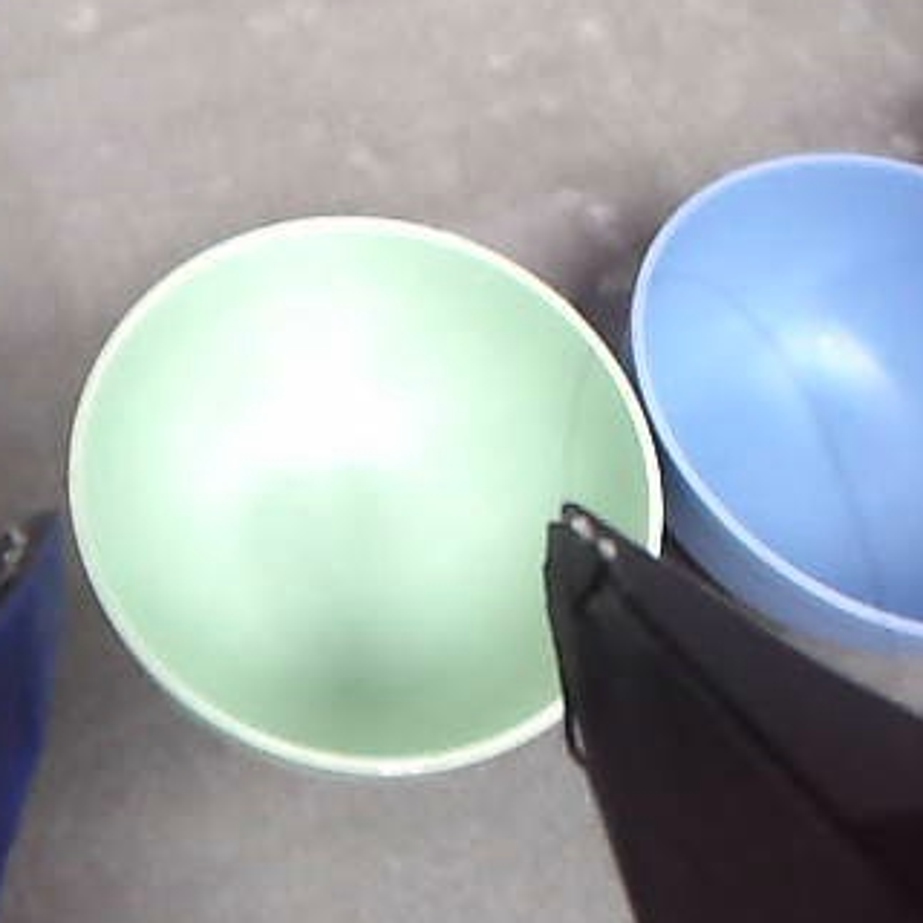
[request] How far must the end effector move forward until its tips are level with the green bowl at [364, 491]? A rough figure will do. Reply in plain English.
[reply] 24 cm in the pointing direction.
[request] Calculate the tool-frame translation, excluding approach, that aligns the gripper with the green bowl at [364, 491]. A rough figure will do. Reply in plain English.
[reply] It's 2 cm right and 13 cm down in the gripper's frame.
